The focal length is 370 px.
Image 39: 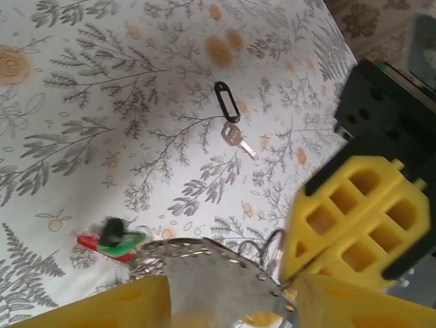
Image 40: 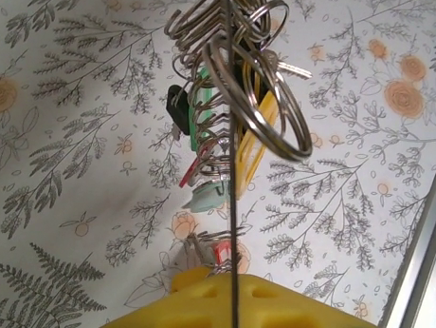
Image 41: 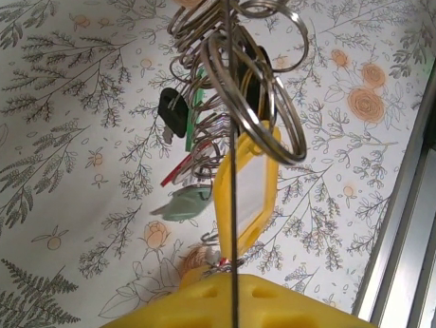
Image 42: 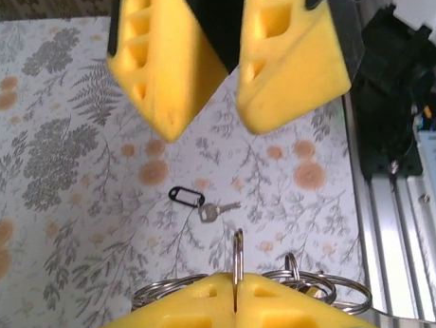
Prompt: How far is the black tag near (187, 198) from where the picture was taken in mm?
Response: 465 mm

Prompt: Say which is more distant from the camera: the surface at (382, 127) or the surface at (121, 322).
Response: The surface at (382, 127)

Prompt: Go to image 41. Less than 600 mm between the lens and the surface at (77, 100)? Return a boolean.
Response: True

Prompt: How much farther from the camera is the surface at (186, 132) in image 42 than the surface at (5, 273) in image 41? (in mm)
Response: 292 mm

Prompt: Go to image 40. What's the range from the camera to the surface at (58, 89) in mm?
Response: 272 mm

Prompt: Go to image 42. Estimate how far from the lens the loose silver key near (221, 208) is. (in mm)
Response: 453 mm

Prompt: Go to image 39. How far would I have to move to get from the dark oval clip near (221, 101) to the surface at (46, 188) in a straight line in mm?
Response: 200 mm

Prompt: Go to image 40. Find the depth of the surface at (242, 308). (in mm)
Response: 73 mm

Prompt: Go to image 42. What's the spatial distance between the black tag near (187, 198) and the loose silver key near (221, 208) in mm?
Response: 46 mm

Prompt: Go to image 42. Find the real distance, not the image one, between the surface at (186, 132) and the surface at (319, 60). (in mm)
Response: 424 mm

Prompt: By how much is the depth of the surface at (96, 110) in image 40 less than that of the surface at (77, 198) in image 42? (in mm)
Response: 213 mm

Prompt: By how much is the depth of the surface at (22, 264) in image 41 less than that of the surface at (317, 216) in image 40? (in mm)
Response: 40 mm

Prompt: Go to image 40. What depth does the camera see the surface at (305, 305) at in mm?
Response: 73 mm

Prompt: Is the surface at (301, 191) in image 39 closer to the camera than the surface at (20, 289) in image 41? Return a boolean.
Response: True

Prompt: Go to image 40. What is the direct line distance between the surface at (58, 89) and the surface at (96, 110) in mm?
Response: 32 mm

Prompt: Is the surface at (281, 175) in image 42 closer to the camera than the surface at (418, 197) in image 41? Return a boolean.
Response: False

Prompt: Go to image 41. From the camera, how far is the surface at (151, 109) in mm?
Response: 298 mm

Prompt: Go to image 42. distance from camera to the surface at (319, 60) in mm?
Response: 106 mm

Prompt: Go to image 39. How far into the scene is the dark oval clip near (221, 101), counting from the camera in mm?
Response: 389 mm

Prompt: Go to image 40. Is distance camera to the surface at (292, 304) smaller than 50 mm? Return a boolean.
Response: False

